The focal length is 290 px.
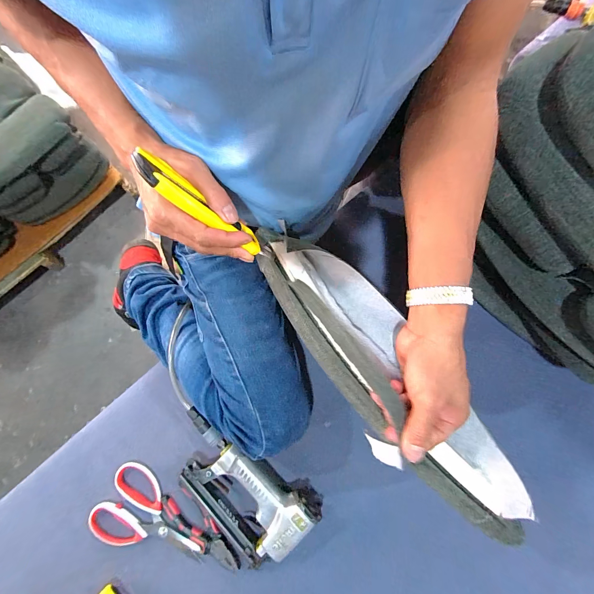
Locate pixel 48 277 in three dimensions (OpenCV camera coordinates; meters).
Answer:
(-1.154, -0.091, 1.362)

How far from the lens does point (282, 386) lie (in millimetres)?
419

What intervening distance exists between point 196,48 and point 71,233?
1.51 metres

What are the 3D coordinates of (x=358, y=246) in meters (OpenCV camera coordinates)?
(0.126, -0.103, 0.599)

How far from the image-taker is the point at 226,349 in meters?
0.41

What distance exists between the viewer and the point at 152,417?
512 mm

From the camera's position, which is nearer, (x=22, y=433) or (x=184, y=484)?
(x=184, y=484)

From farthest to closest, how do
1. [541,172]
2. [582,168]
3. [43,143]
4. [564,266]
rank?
1. [43,143]
2. [564,266]
3. [541,172]
4. [582,168]

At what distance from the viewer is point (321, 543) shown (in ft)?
1.49

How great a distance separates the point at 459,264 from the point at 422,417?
14.4 cm

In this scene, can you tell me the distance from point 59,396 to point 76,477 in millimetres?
992

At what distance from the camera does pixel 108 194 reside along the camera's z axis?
53.73 inches

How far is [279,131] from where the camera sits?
24.8cm

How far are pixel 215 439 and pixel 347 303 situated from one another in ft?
1.00

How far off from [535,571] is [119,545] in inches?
24.62

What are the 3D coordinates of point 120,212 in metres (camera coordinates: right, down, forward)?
(-0.835, -0.399, 1.388)

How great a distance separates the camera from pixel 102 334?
4.244 ft

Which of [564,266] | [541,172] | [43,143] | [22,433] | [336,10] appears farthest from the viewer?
[22,433]

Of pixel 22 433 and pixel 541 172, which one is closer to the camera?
pixel 541 172

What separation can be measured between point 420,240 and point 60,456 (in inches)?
26.24

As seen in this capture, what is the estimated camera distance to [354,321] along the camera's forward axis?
35.3cm

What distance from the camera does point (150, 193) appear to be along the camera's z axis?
26.5cm

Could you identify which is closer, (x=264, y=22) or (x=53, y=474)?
(x=264, y=22)
